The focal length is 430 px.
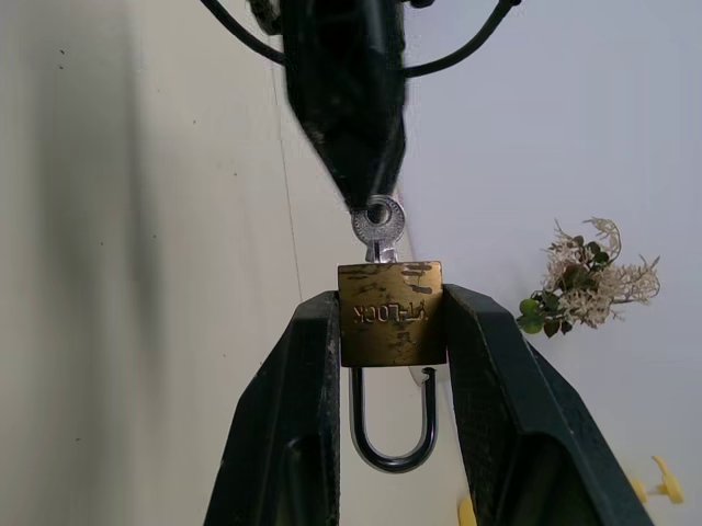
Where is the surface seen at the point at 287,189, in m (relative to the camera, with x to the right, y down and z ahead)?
(-0.050, -0.064, 0.378)

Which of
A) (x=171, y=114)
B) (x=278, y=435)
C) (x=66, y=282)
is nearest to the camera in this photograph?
(x=278, y=435)

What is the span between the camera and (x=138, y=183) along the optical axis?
0.765 feet

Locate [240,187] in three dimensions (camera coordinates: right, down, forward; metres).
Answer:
(-0.076, -0.055, 0.316)

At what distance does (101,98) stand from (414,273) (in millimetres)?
214

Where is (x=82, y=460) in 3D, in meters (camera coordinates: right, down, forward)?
(-0.106, 0.080, 0.172)

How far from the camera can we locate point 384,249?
112 millimetres

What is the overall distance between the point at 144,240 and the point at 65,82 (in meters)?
0.084

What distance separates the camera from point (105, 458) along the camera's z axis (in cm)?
18.0

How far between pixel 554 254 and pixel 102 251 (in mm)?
548

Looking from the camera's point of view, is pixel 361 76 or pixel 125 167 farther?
pixel 125 167

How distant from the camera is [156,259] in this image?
0.754 feet

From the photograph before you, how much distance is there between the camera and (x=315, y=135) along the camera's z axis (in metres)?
0.104

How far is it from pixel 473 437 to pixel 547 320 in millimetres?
556

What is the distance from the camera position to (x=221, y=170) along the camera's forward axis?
0.298 metres

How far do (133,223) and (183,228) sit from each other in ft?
0.111

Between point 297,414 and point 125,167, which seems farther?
point 125,167

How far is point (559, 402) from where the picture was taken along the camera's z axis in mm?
65

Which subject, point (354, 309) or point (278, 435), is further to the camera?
point (354, 309)

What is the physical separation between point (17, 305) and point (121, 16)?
0.607 ft

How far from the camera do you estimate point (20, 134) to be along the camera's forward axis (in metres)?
0.181

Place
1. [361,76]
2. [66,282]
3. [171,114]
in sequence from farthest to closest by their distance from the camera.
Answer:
[171,114]
[66,282]
[361,76]

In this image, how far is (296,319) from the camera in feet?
0.275
